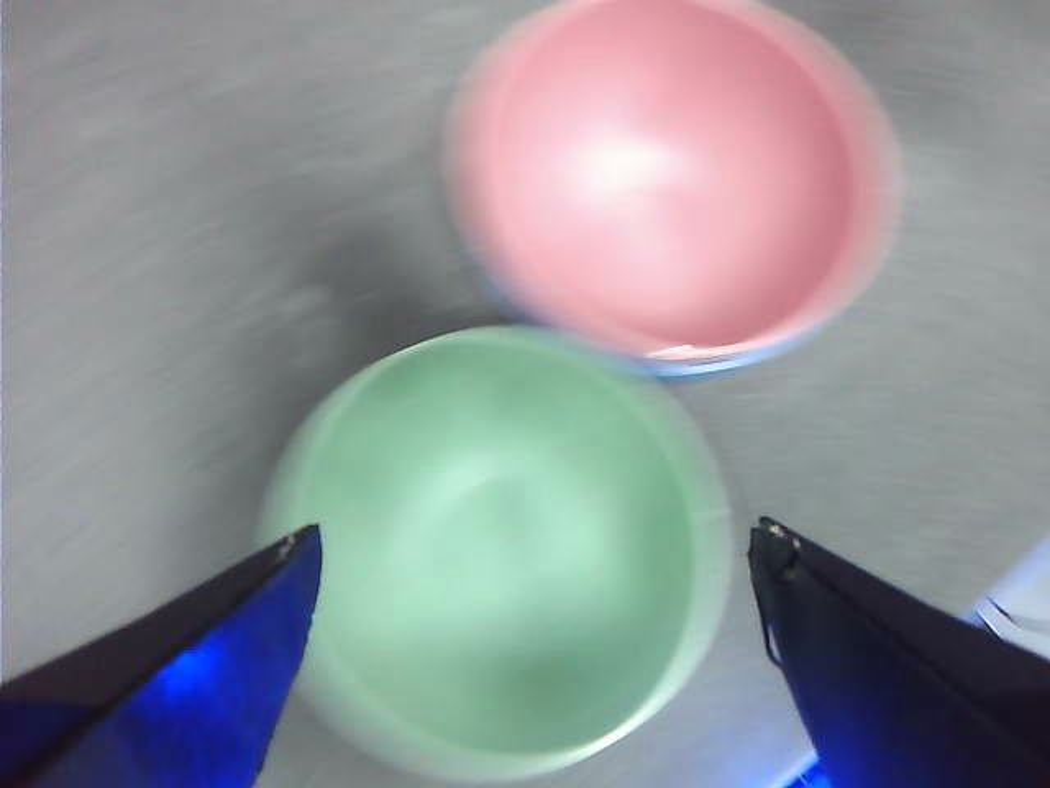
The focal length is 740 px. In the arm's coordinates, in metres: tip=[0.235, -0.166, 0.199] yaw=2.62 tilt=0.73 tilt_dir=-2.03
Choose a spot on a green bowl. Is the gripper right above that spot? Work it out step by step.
Green bowl: pixel (515, 501)
Where the gripper would land: (566, 619)
Offset right in the image ≈ -0.020 m
Offset up in the image ≈ 0.049 m
Image right, in the arm's axes = (cos(yaw), sin(yaw)) = (cos(2.62), sin(2.62)) = (-0.867, 0.498)
Image up, in the arm's axes = (-sin(yaw), cos(yaw)) = (-0.498, -0.867)
Move = offset right · image right + offset up · image up = -0.020 · (-0.867, 0.498) + 0.049 · (-0.498, -0.867) = (-0.007, -0.052) m
New position = tip + move = (0.235, -0.166) + (-0.007, -0.052) = (0.228, -0.218) m
Length of the move = √((-0.007)² + (-0.052)²) = 0.052 m
Lined up (within 0.02 m)? 0.052 ≥ 0.02, so no
